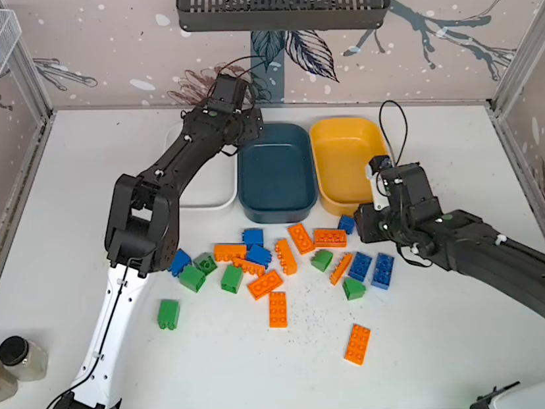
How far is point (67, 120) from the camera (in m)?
1.228
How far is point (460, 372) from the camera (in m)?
0.832
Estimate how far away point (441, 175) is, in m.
1.087
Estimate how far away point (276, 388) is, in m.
0.818
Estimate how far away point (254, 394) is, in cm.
81.7
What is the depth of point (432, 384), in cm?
82.2
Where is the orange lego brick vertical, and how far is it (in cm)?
(284, 251), 95.6 cm
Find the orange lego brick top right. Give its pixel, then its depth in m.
(323, 237), 0.977 m
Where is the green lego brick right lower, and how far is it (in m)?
(353, 289), 0.897 m
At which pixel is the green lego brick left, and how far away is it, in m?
(191, 277), 0.917 m
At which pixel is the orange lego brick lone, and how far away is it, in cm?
(357, 344), 84.9 cm
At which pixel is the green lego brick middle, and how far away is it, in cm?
(231, 280), 91.7 cm
